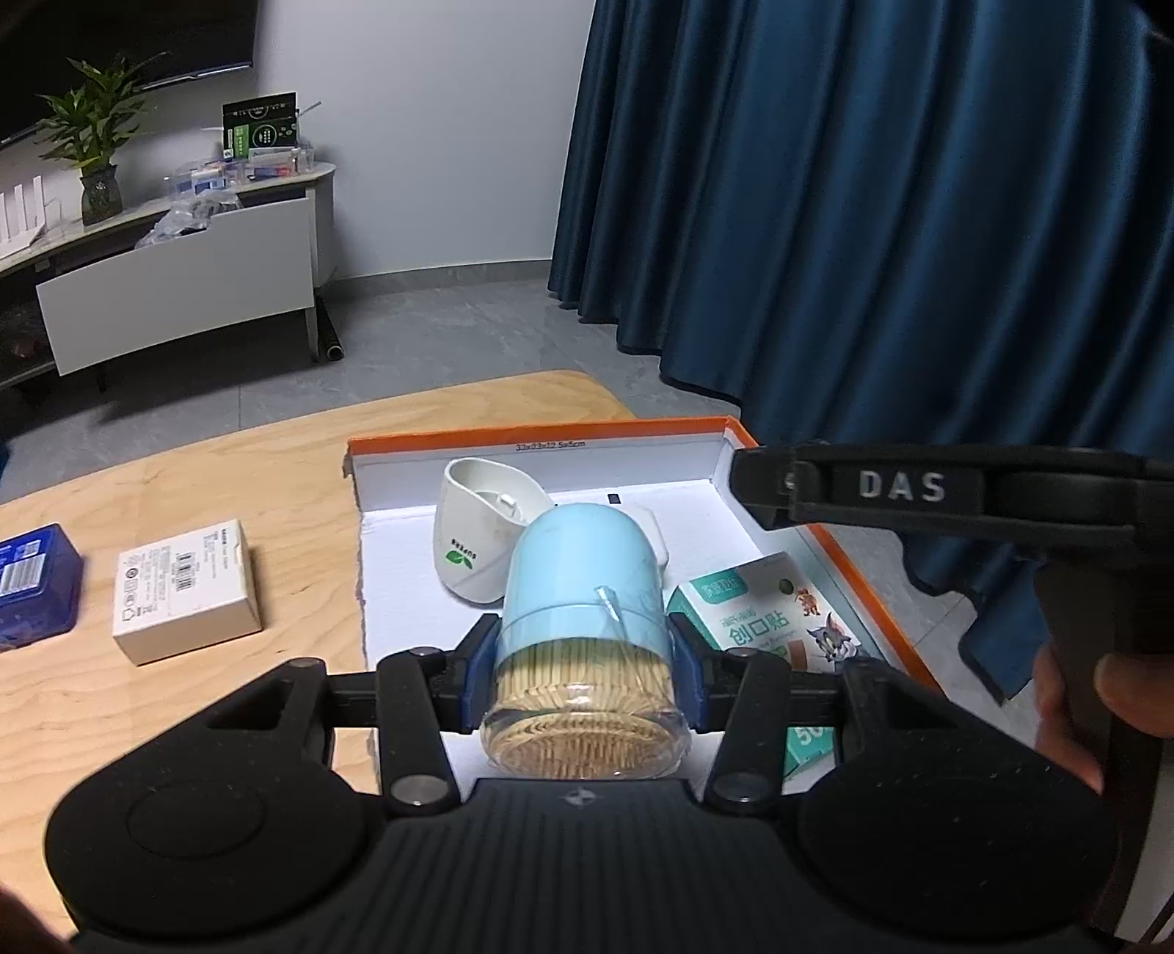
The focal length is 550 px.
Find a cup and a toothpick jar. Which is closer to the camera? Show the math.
Cup: pixel (477, 528), depth ~ 22.5 cm
Toothpick jar: pixel (582, 644), depth ~ 11.9 cm
Comparison: 11.9 < 22.5
Answer: toothpick jar
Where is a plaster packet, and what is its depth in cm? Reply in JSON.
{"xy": [761, 616], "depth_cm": 23.5}
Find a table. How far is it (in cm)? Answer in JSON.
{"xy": [220, 470], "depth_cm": 30.1}
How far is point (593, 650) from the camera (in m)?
0.118
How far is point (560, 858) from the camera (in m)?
0.049
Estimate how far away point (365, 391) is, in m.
1.086
